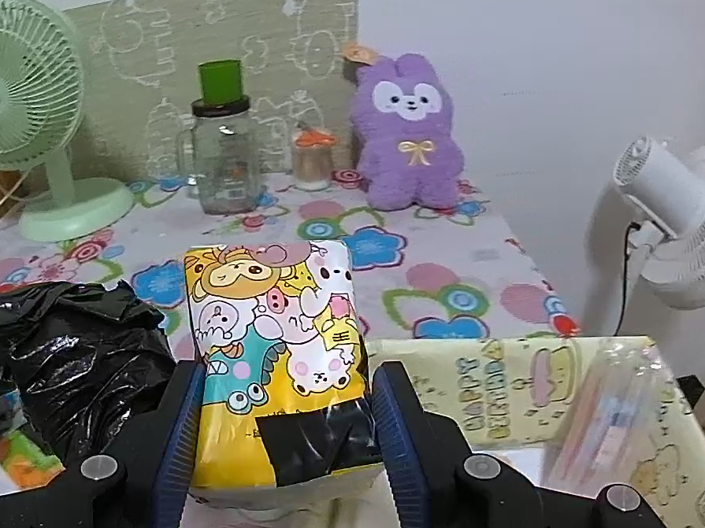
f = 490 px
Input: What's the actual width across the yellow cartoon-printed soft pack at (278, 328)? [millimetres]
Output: 42
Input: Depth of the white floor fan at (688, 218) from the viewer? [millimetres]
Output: 544
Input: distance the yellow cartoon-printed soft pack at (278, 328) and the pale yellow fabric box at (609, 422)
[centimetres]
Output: 20.6
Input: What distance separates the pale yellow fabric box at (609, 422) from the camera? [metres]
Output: 0.207
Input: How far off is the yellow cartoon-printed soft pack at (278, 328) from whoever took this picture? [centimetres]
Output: 12.5
